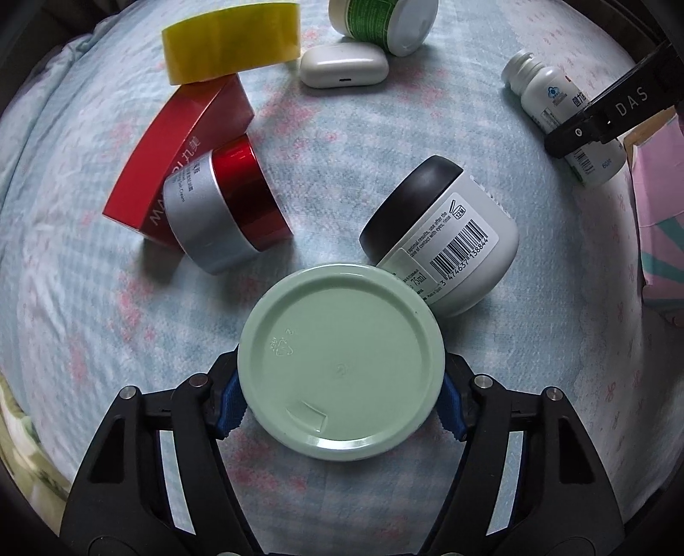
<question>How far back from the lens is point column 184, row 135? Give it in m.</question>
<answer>approximately 0.105 m</answer>
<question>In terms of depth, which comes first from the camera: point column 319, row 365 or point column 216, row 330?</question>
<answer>point column 319, row 365</answer>
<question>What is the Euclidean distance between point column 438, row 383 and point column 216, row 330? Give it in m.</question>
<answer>approximately 0.102 m</answer>
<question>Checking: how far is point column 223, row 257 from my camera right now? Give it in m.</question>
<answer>approximately 0.102 m</answer>
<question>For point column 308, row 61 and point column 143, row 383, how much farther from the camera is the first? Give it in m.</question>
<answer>approximately 0.026 m</answer>
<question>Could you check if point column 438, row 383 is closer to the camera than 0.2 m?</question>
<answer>yes</answer>
